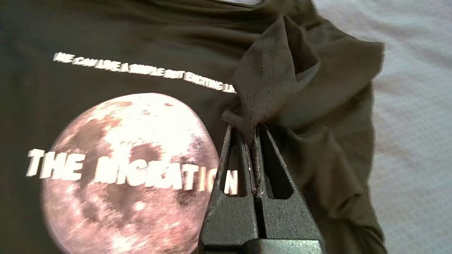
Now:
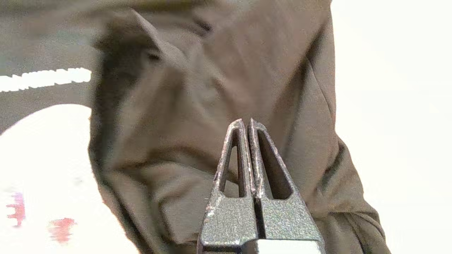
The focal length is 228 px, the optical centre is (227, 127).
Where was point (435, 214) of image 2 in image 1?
out of view
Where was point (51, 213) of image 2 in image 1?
[116, 178]
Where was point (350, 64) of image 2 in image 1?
[373, 122]
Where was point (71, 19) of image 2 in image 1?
[177, 35]
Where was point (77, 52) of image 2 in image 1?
[176, 58]
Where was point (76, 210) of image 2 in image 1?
[141, 181]
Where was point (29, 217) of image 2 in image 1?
[95, 177]
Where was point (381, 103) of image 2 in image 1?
[395, 158]
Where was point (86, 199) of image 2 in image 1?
[152, 173]
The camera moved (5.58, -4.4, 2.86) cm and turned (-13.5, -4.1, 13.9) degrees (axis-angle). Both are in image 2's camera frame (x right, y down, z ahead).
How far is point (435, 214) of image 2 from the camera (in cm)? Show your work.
Match in image 1: out of view, so can't triangulate
Depth: about 17.4 cm
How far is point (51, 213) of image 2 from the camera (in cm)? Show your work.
Match in image 1: (116, 178)
Lens distortion: small
Without the rotation = (116, 178) rotated by (13.5, 4.1, -13.9) degrees = (147, 145)
Disparity in x = 147 - 51 = 96 px
Pixels from centre = 147 - 227 = -80 px
Depth = (focal length * move right - pixels from centre * move ahead) / disparity = (228 * 5.58 - (-80) * 2.86) / 96 = (1272.24 - (-228.8)) / 96 = 1501.04 / 96 = 15.6 cm
